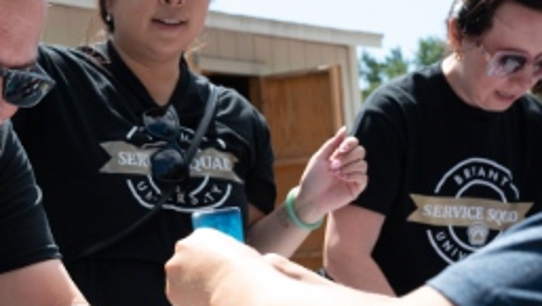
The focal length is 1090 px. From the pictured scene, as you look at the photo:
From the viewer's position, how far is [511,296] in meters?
1.07

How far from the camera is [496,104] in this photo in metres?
3.69

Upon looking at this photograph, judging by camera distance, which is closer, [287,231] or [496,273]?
[496,273]

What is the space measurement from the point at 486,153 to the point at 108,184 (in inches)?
50.5

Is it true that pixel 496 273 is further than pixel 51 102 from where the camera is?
No

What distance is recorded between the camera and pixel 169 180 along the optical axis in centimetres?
336

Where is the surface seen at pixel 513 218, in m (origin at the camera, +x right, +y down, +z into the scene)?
(0.80, 0.22, 3.70)

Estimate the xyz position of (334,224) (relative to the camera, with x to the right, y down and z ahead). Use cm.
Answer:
(21, 24, 360)

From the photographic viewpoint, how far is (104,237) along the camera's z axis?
3.25 m

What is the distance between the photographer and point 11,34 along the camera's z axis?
2.22m

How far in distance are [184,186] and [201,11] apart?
2.12ft

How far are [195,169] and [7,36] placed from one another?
127cm

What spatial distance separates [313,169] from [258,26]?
30.9ft

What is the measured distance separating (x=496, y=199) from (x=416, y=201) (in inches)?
11.2

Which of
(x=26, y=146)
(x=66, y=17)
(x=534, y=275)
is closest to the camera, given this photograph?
(x=534, y=275)

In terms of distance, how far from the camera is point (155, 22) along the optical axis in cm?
354

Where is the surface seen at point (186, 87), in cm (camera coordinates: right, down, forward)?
(-28, -22, 366)

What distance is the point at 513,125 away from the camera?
3824mm

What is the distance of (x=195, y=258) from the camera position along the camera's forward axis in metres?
1.57

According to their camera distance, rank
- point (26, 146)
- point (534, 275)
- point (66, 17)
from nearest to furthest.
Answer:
point (534, 275), point (26, 146), point (66, 17)

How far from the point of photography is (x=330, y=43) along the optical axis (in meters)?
13.6

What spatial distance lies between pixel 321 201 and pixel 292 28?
32.5 feet
